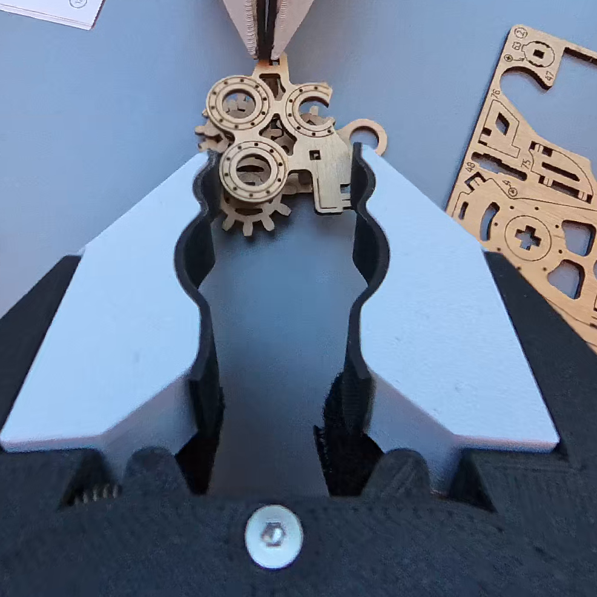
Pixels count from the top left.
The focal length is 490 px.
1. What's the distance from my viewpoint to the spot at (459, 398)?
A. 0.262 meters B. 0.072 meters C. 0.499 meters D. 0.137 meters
B
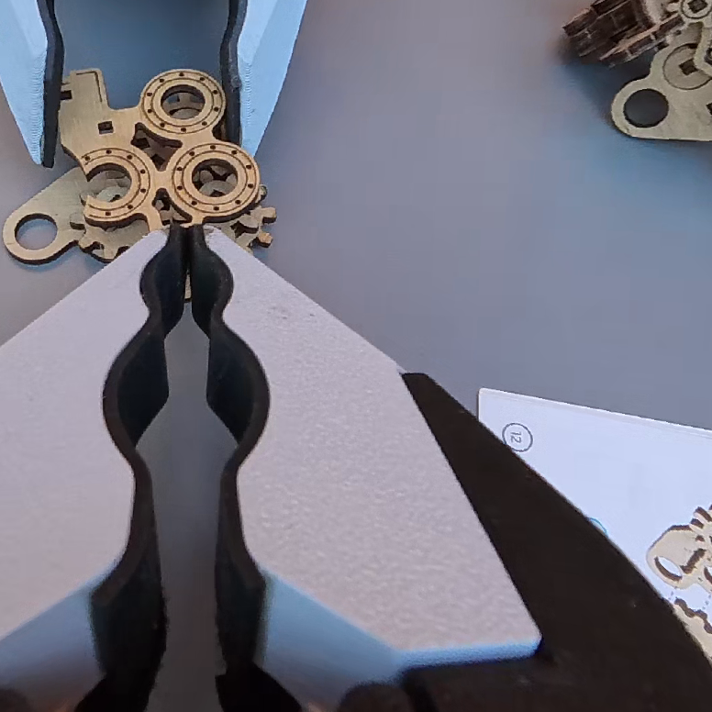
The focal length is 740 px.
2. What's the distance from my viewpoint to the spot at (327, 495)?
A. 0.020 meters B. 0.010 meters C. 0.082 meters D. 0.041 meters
C
